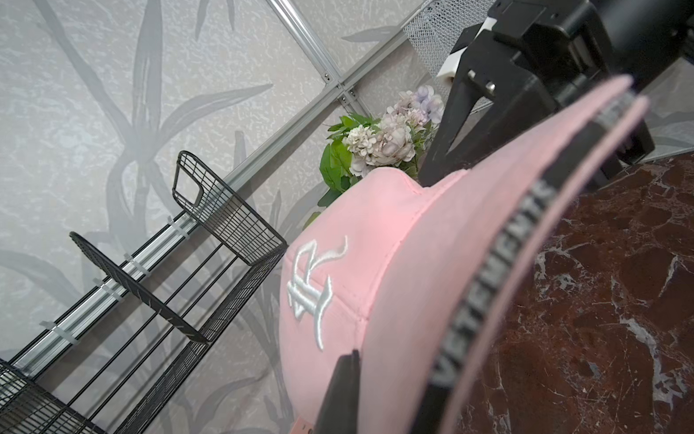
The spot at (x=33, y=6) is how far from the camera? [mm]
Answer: approximately 454 mm
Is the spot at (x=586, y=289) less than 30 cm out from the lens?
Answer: no
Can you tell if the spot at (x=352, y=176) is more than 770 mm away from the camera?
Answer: no
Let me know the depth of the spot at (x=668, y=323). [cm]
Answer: approximately 29.6 cm
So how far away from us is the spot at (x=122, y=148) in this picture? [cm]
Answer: approximately 49.0 cm
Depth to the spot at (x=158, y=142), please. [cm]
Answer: approximately 51.8 cm
